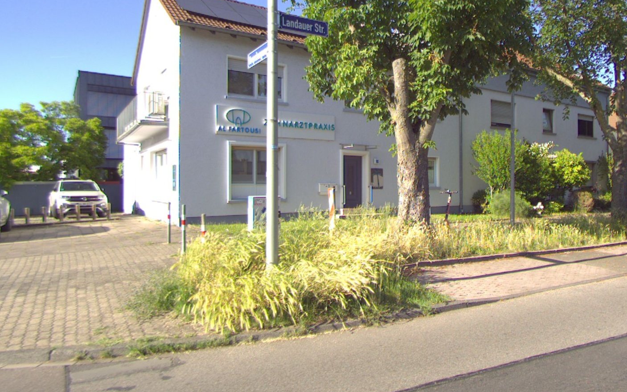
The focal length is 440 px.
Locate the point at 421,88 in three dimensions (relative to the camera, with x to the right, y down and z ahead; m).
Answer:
(2.13, -2.04, 8.40)

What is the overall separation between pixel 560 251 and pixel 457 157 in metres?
11.4

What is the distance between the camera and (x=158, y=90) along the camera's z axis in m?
14.9

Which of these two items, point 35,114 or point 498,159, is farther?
point 35,114

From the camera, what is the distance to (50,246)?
10.5m

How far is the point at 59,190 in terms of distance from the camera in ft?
59.7

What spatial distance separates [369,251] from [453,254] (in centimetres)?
260

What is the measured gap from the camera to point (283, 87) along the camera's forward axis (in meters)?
15.6

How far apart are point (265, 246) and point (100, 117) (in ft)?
107

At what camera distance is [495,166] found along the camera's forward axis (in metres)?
18.9

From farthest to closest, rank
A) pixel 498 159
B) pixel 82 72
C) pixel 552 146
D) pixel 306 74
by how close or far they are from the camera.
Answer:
1. pixel 82 72
2. pixel 552 146
3. pixel 498 159
4. pixel 306 74

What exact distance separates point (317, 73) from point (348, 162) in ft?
26.3

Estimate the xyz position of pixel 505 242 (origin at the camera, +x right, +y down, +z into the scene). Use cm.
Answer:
(422, 99, 933)

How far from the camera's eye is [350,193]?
1751 cm

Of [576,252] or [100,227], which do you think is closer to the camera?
[576,252]

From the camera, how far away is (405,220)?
333 inches

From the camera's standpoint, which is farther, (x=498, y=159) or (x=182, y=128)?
(x=498, y=159)

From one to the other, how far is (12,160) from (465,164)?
75.9 feet

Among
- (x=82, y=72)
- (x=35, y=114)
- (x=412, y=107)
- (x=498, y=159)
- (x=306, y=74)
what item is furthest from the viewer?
(x=82, y=72)

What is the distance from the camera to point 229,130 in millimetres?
14808

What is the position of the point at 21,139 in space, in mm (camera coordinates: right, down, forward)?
(-15323, -2929, 24922)

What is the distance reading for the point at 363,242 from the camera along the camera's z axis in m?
6.51

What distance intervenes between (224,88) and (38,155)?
1521 centimetres
